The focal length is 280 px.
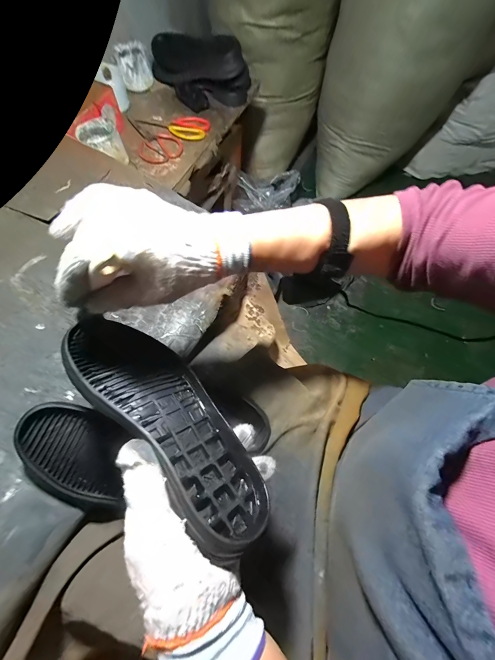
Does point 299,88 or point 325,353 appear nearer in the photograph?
point 325,353

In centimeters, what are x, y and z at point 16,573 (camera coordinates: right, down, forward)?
(-26.6, 28.0, 32.0)

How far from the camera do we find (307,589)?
0.315 metres

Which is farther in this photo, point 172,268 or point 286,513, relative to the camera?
point 286,513

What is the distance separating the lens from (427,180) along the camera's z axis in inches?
57.57

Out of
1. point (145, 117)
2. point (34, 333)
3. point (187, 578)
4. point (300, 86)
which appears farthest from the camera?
point (300, 86)

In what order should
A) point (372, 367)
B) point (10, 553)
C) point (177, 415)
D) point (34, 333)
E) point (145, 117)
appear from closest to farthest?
1. point (177, 415)
2. point (10, 553)
3. point (34, 333)
4. point (145, 117)
5. point (372, 367)

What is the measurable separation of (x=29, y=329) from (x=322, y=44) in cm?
142.9

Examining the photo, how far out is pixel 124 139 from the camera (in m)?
0.733

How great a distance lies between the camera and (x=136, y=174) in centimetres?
62.4

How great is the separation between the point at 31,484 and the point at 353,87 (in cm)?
149.0

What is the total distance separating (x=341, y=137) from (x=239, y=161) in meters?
0.449

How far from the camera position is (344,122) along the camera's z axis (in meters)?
1.143

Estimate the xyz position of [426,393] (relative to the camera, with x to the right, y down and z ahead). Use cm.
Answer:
(17.6, 6.2, 27.3)

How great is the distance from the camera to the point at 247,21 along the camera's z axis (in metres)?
0.943

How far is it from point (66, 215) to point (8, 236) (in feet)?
1.377

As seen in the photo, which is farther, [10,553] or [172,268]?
[10,553]

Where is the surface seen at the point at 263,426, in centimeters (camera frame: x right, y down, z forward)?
(2.4, 14.5, 41.6)

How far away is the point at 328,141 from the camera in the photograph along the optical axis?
1269 mm

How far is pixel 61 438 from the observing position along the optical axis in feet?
1.161

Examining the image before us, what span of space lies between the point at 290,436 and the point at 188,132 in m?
0.797

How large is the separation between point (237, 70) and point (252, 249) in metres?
0.850

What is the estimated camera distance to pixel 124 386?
0.265 m
